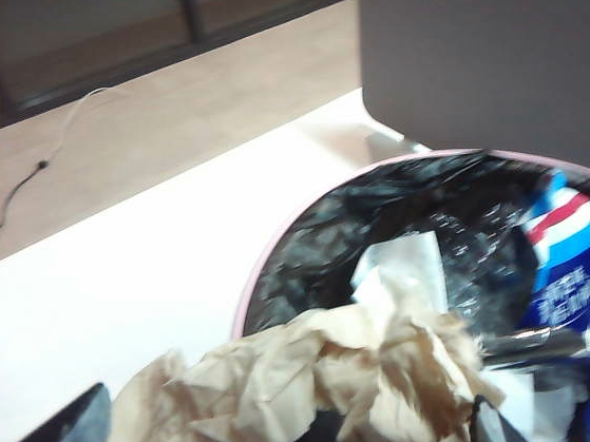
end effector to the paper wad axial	5.3 cm
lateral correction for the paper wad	left
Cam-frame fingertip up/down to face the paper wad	down
